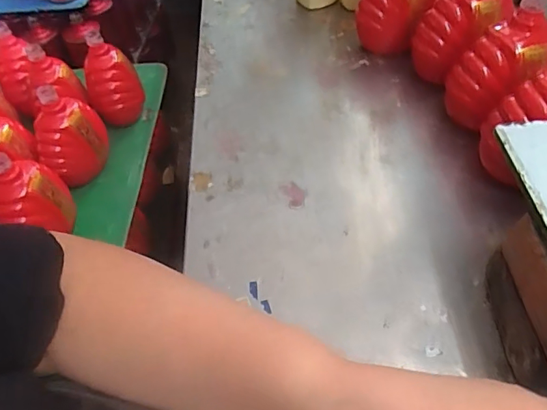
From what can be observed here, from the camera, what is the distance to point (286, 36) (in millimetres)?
798

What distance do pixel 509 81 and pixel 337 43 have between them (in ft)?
1.027

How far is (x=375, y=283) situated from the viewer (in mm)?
476

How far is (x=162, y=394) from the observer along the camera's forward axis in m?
0.272

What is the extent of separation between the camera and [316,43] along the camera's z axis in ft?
2.544

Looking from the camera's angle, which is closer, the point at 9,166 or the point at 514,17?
the point at 514,17

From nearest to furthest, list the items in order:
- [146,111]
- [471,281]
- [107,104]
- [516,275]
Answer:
[516,275] < [471,281] < [107,104] < [146,111]

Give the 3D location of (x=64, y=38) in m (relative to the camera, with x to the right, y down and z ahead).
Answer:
(-0.472, -0.375, 1.052)

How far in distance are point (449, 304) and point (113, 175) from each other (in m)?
0.598

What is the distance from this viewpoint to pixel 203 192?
549mm

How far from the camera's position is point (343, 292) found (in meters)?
0.471

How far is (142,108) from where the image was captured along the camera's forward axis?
0.905 meters

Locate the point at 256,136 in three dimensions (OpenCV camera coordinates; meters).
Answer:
(-0.022, -0.090, 0.614)

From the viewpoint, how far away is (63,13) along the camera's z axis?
1038 mm

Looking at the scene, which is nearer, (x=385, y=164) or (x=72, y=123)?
(x=385, y=164)

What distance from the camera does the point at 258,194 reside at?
1.794 ft

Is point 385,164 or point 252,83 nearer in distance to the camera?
point 385,164

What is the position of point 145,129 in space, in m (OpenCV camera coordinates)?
(-0.249, -0.146, 0.906)

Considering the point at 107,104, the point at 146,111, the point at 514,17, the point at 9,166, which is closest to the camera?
the point at 514,17

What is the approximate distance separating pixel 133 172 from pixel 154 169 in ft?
0.653

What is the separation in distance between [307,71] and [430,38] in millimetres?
191

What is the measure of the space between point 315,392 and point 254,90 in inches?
21.70

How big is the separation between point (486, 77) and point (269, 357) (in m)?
0.468
